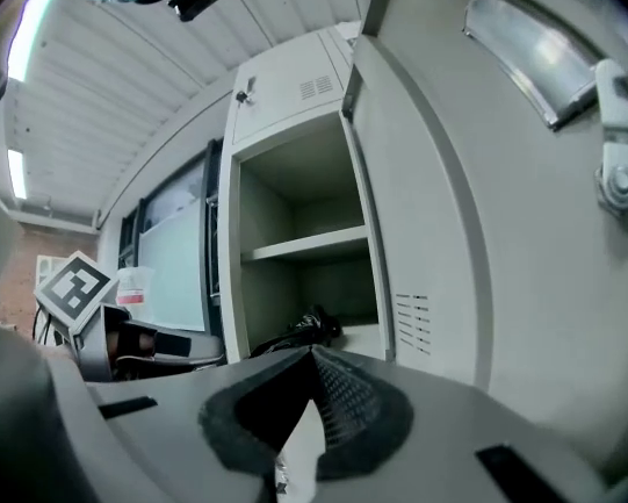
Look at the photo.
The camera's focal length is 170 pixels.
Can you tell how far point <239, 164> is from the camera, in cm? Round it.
Depth: 35 cm.
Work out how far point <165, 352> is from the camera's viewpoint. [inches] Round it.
5 in or so.
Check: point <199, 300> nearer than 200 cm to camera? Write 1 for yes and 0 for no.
1
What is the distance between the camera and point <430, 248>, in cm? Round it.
I'd estimate 13 cm.
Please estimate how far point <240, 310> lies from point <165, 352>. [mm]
I'd say 177 mm.
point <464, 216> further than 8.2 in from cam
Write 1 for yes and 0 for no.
0
